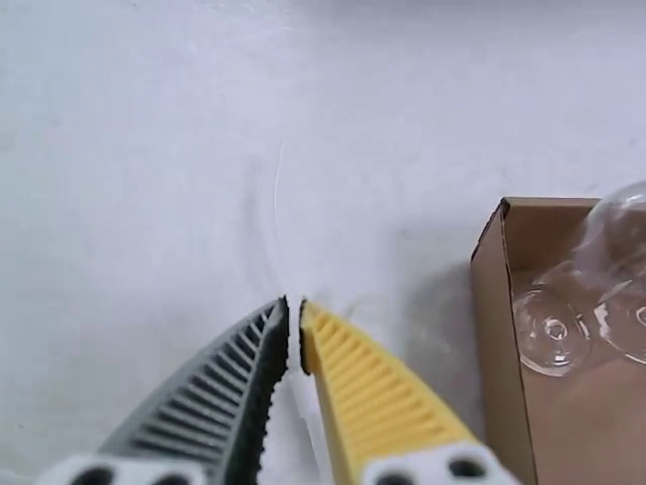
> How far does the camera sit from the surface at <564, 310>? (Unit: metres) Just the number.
0.202
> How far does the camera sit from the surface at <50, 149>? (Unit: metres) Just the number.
0.237
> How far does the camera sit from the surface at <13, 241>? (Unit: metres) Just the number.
0.214
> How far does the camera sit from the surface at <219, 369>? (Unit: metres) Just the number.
0.102
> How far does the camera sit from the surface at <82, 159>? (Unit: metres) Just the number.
0.235
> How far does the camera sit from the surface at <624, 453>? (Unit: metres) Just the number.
0.176
